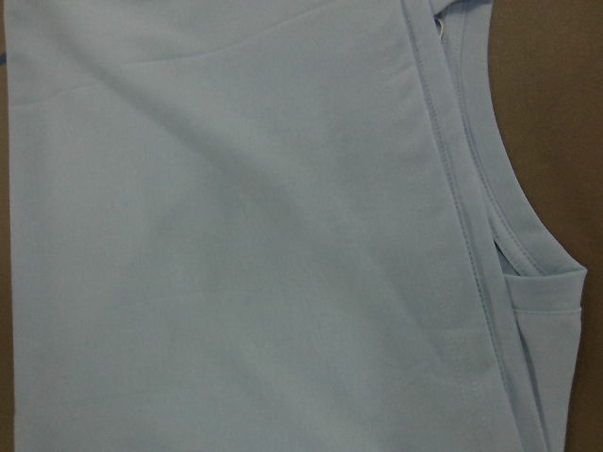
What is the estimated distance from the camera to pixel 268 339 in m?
0.259

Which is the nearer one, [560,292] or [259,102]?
[560,292]

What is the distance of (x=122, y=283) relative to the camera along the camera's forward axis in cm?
29.7

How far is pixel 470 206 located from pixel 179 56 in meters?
0.223

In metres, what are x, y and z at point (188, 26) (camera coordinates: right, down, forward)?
(-0.082, -0.142, 0.313)

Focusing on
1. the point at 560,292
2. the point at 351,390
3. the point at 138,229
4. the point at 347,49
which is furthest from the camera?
the point at 138,229

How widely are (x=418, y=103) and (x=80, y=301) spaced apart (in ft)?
0.857

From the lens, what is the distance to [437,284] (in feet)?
0.759

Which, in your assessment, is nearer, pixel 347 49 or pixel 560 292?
pixel 560 292

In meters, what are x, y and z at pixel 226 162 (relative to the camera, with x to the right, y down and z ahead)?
(-0.050, -0.041, 0.286)

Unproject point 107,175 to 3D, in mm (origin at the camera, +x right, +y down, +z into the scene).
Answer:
(-141, -35, 315)

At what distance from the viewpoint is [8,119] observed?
1.173ft

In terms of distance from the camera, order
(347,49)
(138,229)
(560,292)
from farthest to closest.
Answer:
(138,229) > (347,49) > (560,292)

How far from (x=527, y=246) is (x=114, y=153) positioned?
0.276 m

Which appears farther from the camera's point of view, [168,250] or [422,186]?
[168,250]

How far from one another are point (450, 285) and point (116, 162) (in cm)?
24.2

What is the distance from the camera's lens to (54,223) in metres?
0.324

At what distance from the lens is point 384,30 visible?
0.868 feet

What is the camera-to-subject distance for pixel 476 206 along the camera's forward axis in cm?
23.2

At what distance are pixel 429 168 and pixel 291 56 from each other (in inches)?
4.60

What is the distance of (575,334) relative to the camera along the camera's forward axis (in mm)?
209

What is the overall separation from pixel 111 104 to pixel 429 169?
0.235 m

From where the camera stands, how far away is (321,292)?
25.2cm
